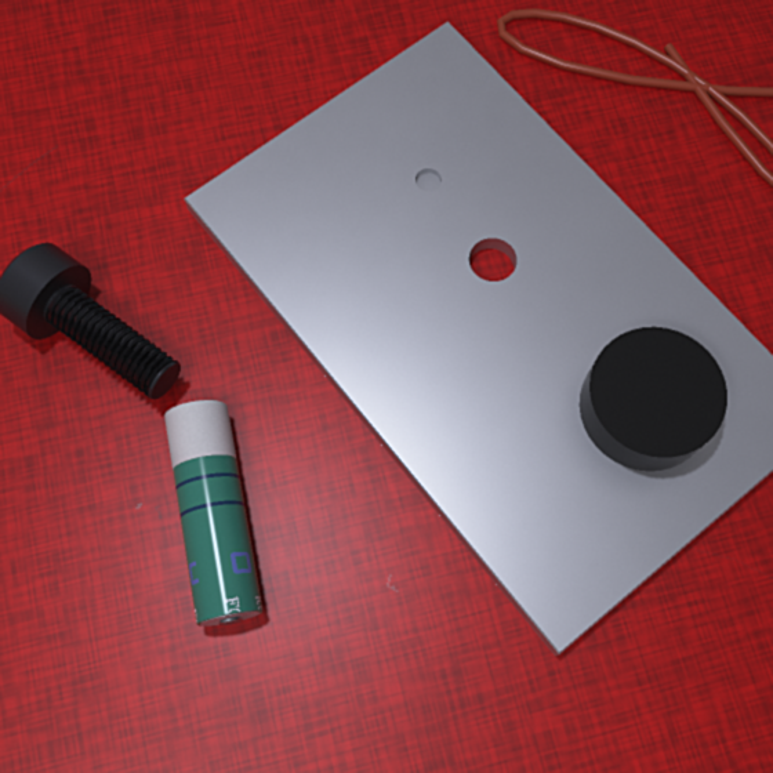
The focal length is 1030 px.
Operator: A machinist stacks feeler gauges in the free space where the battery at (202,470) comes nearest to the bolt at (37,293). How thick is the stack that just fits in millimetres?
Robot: 7
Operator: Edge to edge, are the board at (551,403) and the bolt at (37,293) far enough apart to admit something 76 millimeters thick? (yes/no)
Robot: No
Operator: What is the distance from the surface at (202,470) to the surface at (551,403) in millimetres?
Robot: 118
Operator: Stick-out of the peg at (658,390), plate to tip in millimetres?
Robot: 18
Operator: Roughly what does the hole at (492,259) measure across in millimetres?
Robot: 17
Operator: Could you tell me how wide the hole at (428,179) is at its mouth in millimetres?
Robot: 10
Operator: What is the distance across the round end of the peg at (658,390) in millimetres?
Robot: 45
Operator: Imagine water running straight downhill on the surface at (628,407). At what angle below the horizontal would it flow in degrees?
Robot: 0
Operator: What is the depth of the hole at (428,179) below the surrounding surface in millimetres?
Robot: 3
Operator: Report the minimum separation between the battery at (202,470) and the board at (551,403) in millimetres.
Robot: 34
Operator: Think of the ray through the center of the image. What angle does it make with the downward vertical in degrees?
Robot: 19
